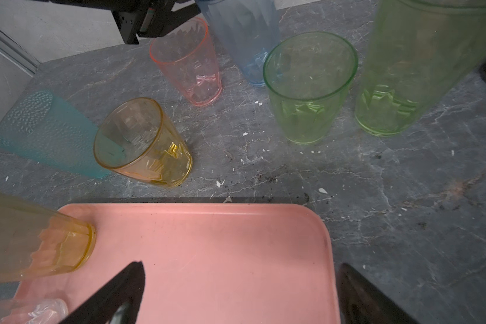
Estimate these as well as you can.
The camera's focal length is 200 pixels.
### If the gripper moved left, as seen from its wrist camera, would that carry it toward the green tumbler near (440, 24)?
No

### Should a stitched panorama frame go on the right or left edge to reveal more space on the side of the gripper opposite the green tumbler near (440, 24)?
Left

